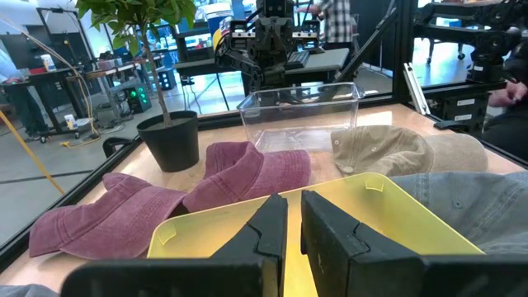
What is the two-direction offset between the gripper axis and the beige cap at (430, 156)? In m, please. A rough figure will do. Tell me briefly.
It's 0.21 metres to the right and 0.08 metres down.
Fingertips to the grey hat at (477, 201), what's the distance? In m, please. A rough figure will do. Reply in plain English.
Distance from the fingertips to the grey hat at (477, 201): 0.27 metres.
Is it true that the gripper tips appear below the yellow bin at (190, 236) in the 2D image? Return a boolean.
False.
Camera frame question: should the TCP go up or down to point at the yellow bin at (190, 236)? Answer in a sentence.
To point straight at the yellow bin, the robot's hand shifts in its camera picture down.
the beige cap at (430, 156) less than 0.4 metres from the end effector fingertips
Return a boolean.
True
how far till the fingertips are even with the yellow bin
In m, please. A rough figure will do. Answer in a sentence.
The gripper's remaining advance to be level with the yellow bin is 0.15 metres.
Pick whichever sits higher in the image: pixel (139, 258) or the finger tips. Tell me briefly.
The finger tips are higher in the image.
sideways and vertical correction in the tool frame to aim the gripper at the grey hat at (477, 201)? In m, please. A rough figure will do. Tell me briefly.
Move 0.21 metres to the right and 0.09 metres down.
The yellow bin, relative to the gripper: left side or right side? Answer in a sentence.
Relative to the gripper, the yellow bin is on the left.
